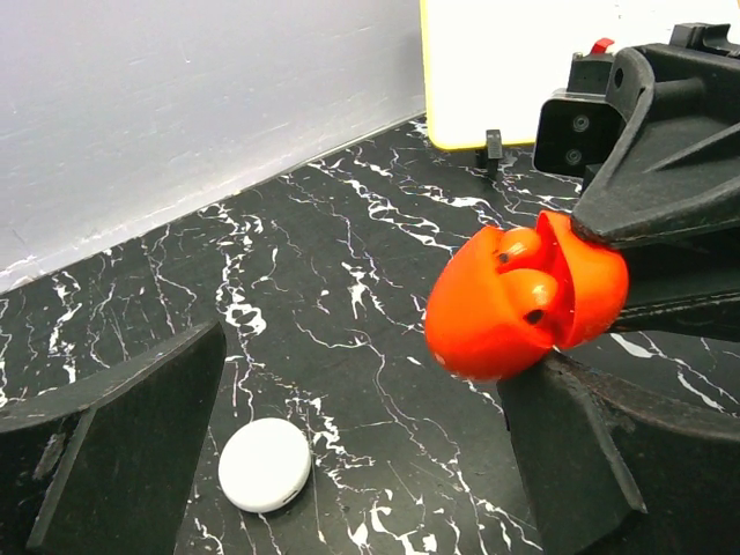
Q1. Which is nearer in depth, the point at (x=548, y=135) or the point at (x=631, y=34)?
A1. the point at (x=548, y=135)

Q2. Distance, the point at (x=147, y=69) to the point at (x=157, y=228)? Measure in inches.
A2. 5.8 in

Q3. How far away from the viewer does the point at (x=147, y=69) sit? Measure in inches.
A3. 16.4 in

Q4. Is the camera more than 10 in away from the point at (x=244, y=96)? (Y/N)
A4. Y

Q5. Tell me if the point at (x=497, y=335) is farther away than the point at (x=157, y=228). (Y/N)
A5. N

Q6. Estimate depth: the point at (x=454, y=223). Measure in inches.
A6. 15.4 in

